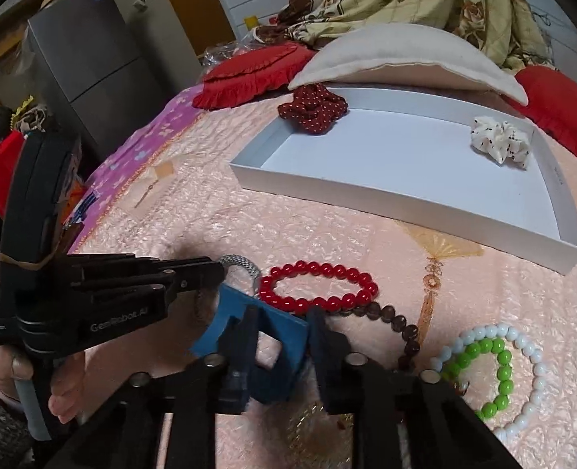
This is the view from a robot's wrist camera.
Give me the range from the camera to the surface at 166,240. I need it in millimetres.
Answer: 239
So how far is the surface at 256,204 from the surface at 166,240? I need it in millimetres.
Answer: 105
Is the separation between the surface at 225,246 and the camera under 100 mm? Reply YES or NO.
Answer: NO
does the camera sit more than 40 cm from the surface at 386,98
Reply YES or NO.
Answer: NO
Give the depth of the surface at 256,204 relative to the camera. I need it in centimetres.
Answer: 23.3
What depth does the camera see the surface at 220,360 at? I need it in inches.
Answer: 2.9
